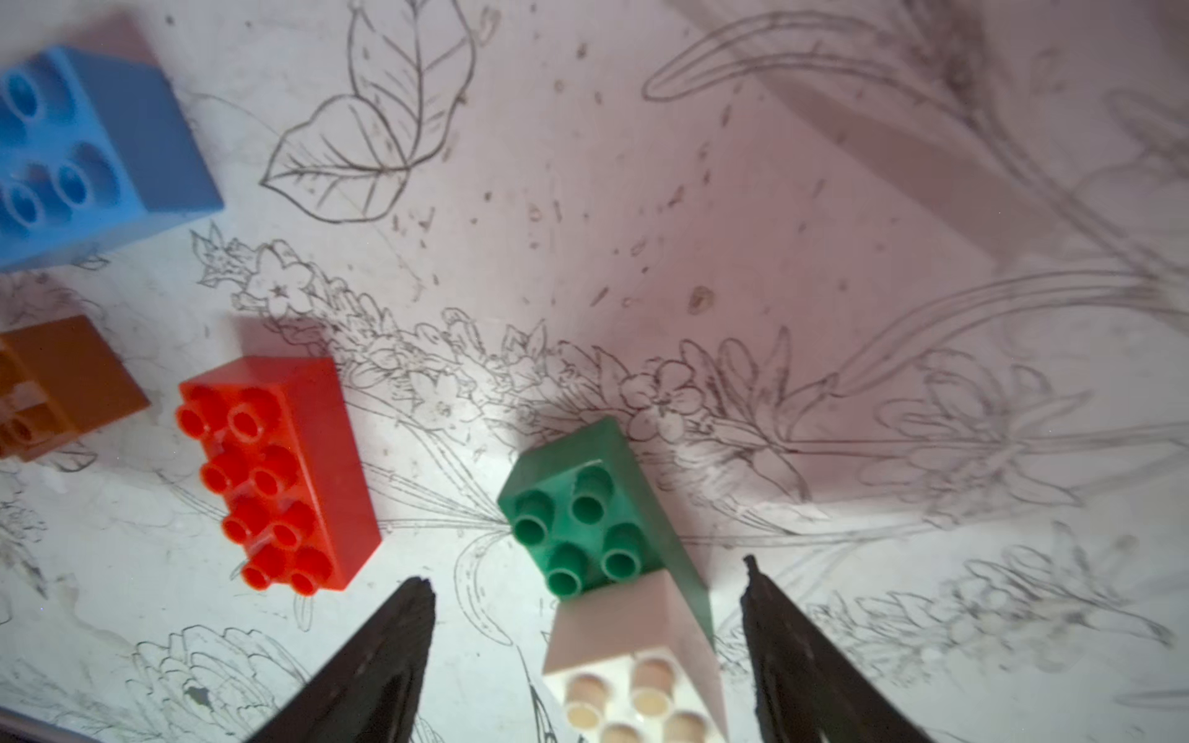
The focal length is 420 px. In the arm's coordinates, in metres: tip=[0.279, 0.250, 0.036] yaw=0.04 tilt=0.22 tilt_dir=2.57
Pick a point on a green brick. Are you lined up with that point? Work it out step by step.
Green brick: at (578, 514)
Where the gripper would land: (593, 574)
Gap right in the picture ≈ -0.003 m
Gap up in the picture ≈ 0.017 m
Picture right, in the arm's axes = (cos(yaw), sin(yaw)) = (cos(0.04), sin(0.04)) = (0.999, 0.040)
Picture up, in the arm's axes = (-sin(yaw), cos(yaw)) = (-0.040, 0.999)
Move = gap right × picture right + gap up × picture up = -0.003 × (0.999, 0.040) + 0.017 × (-0.040, 0.999) = (-0.004, 0.017) m
Goal = tip + move = (0.279, 0.250) + (-0.004, 0.017) = (0.275, 0.267) m
Length of the move = √((-0.004)² + 0.017²) = 0.017 m
Lined up (within 0.02 m)? 0.017 < 0.02, so yes
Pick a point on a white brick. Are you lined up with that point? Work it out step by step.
White brick: at (634, 669)
Where the gripper would land: (593, 574)
Gap right in the picture ≈ 0.012 m
Gap up in the picture ≈ -0.006 m
Picture right, in the arm's axes = (cos(yaw), sin(yaw)) = (cos(0.04), sin(0.04)) = (0.999, 0.040)
Picture up, in the arm's axes = (-sin(yaw), cos(yaw)) = (-0.040, 0.999)
Move = gap right × picture right + gap up × picture up = 0.012 × (0.999, 0.040) + (-0.006) × (-0.040, 0.999) = (0.012, -0.006) m
Goal = tip + move = (0.279, 0.250) + (0.012, -0.006) = (0.291, 0.244) m
Length of the move = √(0.012² + (-0.006)²) = 0.013 m
Lined up (within 0.02 m)? 0.013 < 0.02, so yes
